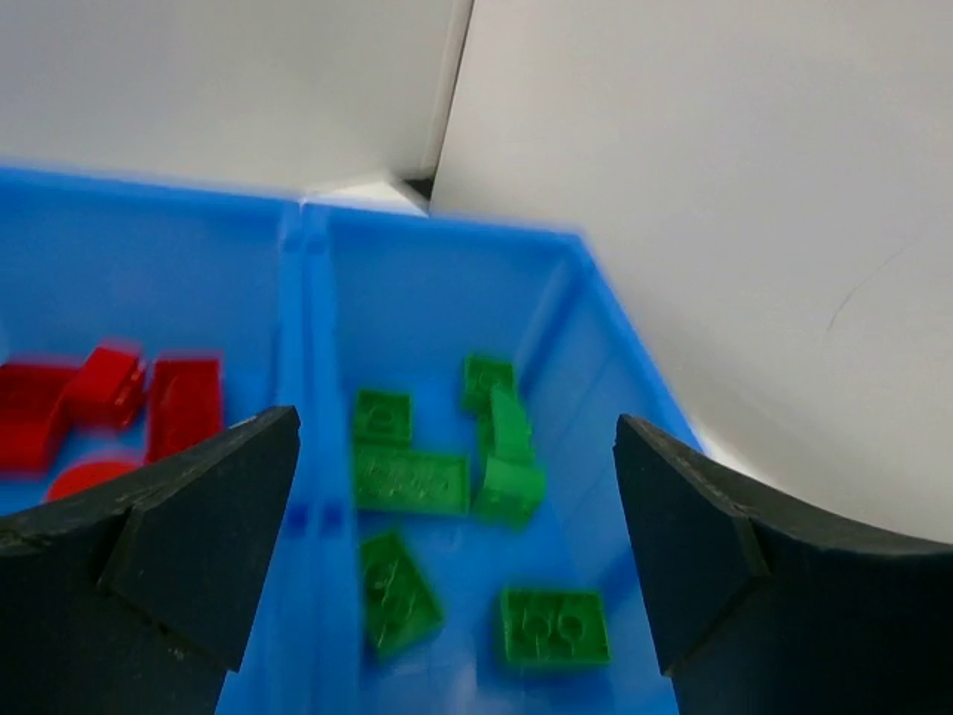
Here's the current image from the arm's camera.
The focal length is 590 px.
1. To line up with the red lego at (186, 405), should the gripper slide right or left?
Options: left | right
left
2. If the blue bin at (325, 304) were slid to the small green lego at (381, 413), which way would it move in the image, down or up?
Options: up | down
down
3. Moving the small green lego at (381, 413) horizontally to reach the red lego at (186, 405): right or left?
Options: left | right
left
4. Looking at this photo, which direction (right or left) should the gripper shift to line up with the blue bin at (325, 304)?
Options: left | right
left
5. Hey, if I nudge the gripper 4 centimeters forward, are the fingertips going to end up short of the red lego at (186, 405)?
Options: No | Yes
Yes
